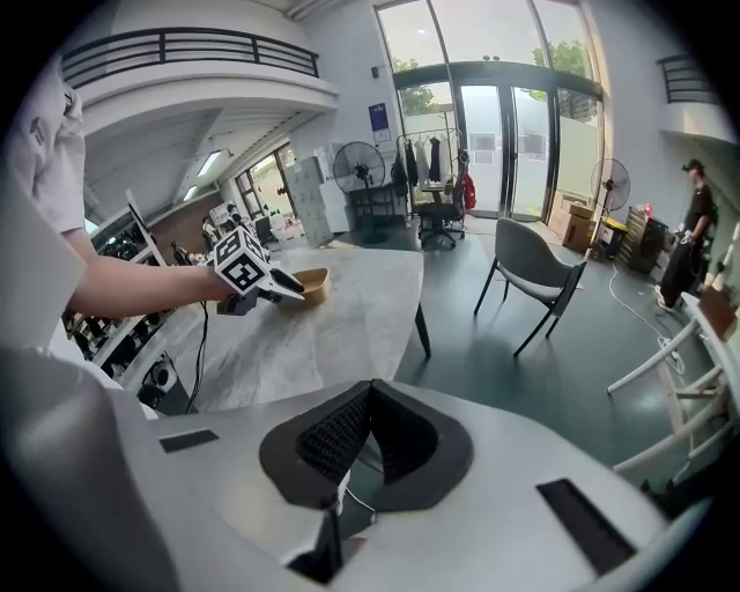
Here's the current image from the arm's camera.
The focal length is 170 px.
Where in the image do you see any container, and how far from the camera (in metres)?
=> (x=308, y=280), 0.53 metres
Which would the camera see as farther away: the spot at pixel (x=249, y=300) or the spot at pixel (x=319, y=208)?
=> The spot at pixel (x=319, y=208).
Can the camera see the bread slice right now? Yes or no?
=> No.
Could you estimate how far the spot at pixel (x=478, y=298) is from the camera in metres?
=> Approx. 1.39 metres.
